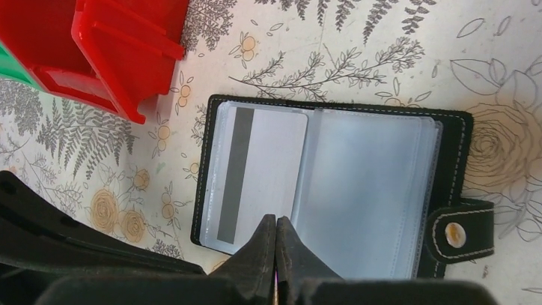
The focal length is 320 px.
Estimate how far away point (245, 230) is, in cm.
20.3
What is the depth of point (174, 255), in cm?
24.6
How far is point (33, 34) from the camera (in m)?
0.248
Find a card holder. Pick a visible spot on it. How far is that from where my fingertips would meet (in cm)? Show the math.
Where the fingertips would meet: at (276, 223), depth ~ 14.9 cm
Card holder: at (400, 139), depth ~ 16.0 cm
Forward = object depth - fingertip depth = 16.0 - 14.9 = 1.1 cm
Right of the fingertips ~ 6.1 cm
Down from the fingertips ~ -4.0 cm
Total distance = sqrt(forward**2 + right**2 + down**2) = sqrt(1.1**2 + 6.1**2 + (-4.0)**2) = 7.4 cm
